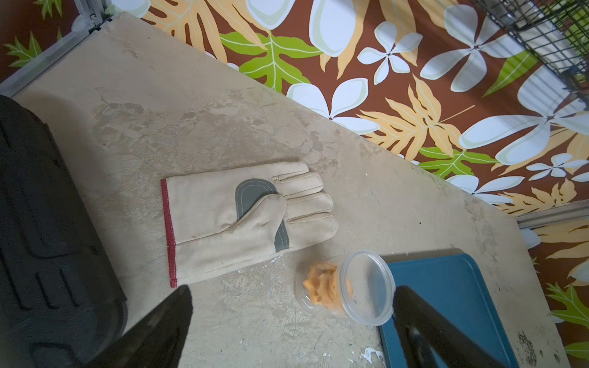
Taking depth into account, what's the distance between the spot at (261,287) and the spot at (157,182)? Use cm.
Approx. 18.9 cm.
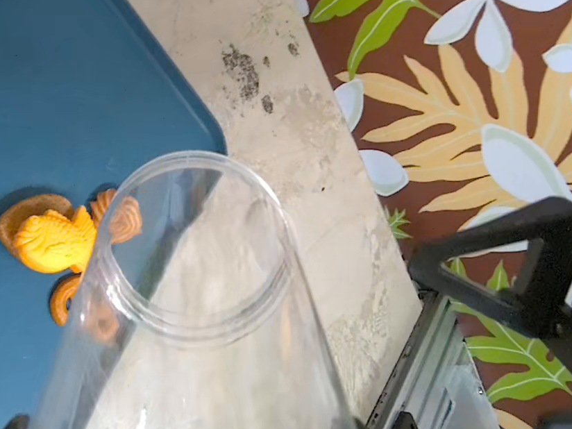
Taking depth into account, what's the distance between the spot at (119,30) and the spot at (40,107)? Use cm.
Approx. 10.0 cm.
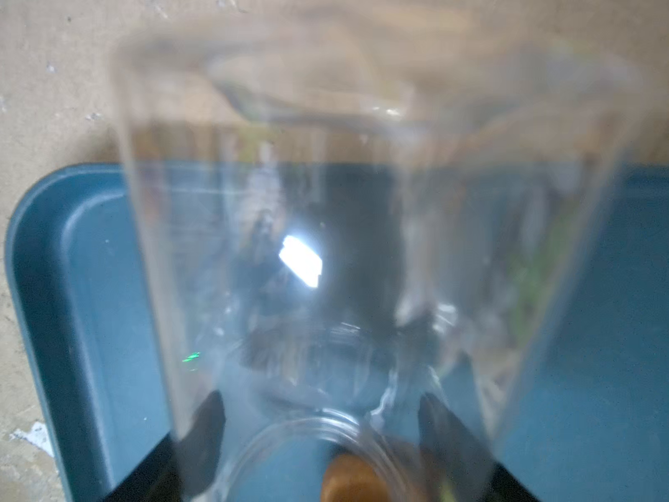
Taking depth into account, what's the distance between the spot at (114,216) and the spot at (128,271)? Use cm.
Approx. 1.9 cm.
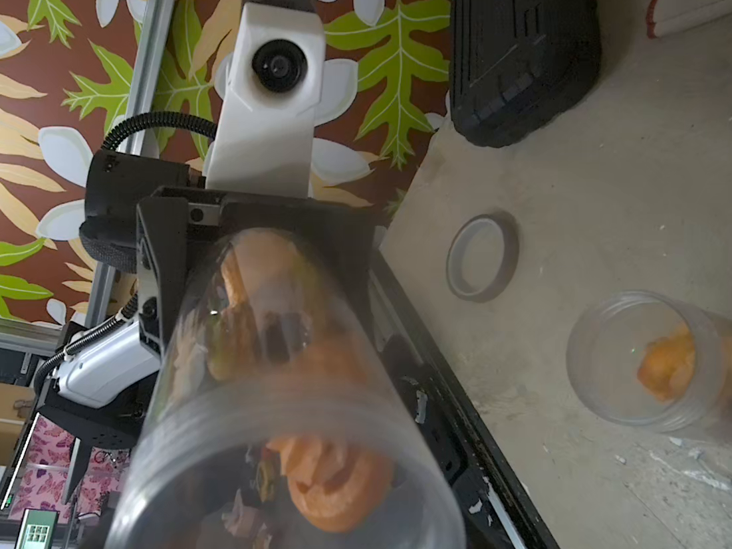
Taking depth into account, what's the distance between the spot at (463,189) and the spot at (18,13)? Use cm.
Approx. 57.6 cm.
